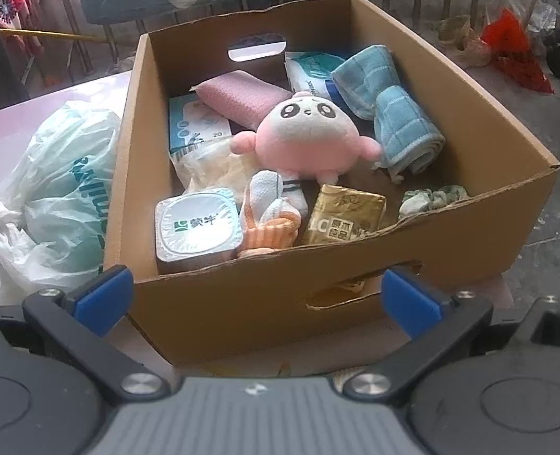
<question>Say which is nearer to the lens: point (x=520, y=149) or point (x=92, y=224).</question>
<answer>Point (x=520, y=149).</answer>
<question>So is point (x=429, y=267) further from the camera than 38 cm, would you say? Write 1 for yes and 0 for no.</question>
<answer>0</answer>
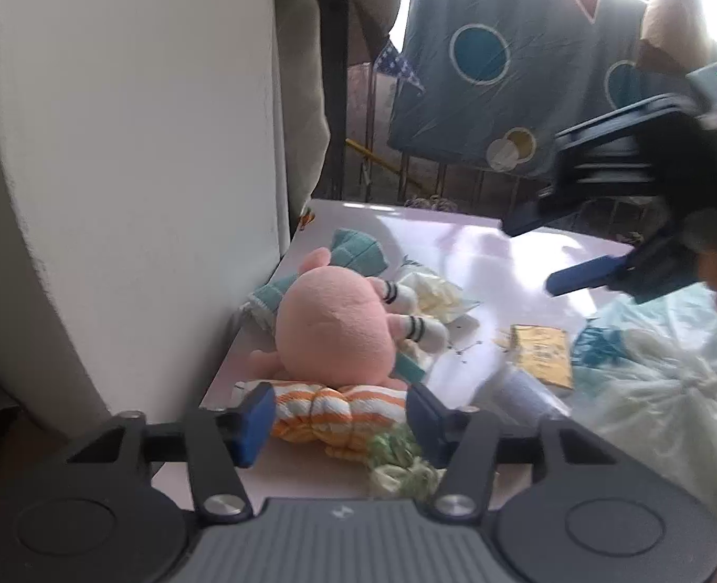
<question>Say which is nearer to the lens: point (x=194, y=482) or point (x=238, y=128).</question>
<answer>Point (x=194, y=482).</answer>
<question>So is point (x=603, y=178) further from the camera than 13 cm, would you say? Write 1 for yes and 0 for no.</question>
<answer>1</answer>
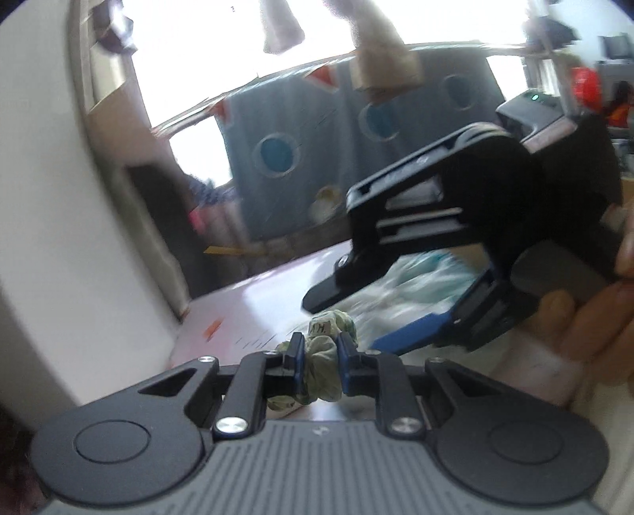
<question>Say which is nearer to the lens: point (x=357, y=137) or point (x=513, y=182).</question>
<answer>Point (x=513, y=182).</answer>
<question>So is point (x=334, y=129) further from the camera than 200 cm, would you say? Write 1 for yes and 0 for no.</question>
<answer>0</answer>
